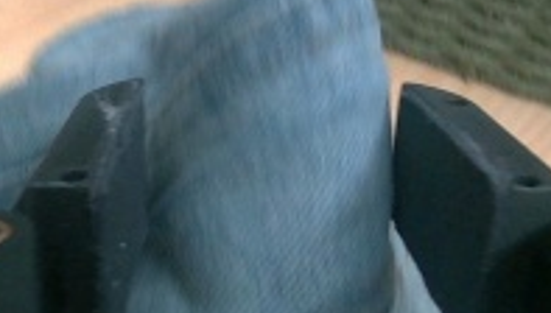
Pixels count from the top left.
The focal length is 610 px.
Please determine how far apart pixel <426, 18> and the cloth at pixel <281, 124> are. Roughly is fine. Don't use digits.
one hundred ninety-one millimetres

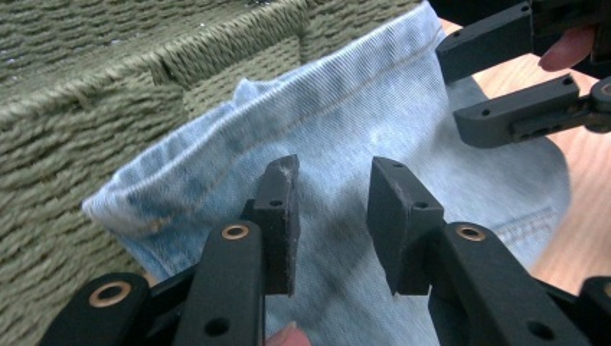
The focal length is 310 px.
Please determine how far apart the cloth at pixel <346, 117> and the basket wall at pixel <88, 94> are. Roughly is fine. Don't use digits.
ninety-six millimetres

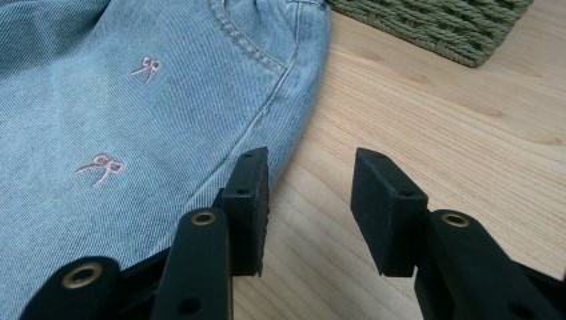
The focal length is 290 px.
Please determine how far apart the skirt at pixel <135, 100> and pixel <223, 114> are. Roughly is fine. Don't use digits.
fifty-two millimetres

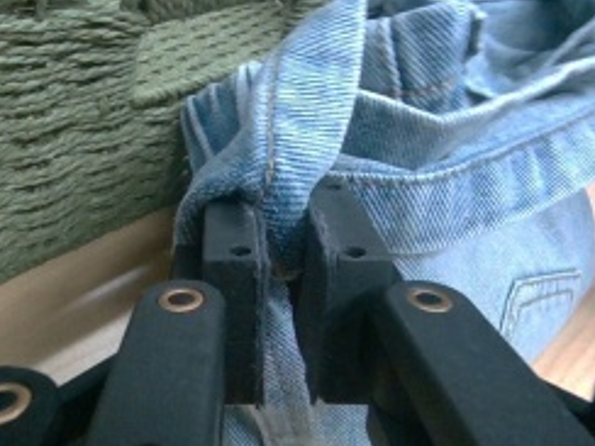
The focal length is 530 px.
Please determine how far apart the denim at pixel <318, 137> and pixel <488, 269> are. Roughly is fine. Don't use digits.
ninety-two millimetres

